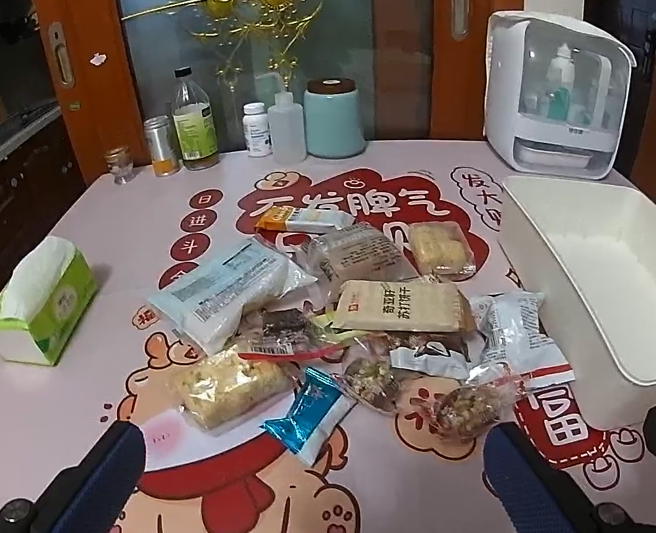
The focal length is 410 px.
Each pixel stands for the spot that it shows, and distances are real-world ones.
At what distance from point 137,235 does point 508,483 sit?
588mm

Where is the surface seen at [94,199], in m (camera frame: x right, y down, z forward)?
(-0.451, -0.143, 0.690)

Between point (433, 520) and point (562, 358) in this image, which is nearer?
point (433, 520)

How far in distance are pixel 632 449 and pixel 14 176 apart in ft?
6.38

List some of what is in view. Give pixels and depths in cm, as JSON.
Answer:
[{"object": "green tissue box", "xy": [40, 303], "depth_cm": 34.9}, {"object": "empty white bin", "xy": [622, 286], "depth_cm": 43.0}, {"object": "teal canister", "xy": [334, 118], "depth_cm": 68.2}, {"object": "tan cracker pack", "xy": [402, 306], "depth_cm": 37.2}, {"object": "white sterilizer cabinet", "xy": [556, 95], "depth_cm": 60.2}, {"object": "blue wrapper", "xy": [310, 412], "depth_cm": 29.9}]

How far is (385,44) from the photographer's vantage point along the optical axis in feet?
2.38

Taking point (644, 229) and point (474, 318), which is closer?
point (474, 318)

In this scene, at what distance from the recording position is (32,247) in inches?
53.75

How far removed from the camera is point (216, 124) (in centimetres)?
79.1

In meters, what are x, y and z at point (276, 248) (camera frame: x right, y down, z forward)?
(-0.065, -0.023, 0.513)

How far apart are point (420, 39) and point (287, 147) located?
359 millimetres

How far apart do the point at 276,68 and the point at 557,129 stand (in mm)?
536

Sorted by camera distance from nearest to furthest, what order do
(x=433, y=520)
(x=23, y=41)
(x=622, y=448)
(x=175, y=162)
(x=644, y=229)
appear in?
1. (x=433, y=520)
2. (x=622, y=448)
3. (x=644, y=229)
4. (x=175, y=162)
5. (x=23, y=41)

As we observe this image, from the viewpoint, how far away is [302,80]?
75.4 cm

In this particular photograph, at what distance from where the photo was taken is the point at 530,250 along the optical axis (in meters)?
0.40

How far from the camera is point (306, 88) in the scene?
2.476ft

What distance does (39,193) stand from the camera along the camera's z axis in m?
1.44

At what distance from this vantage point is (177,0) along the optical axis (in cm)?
62.1
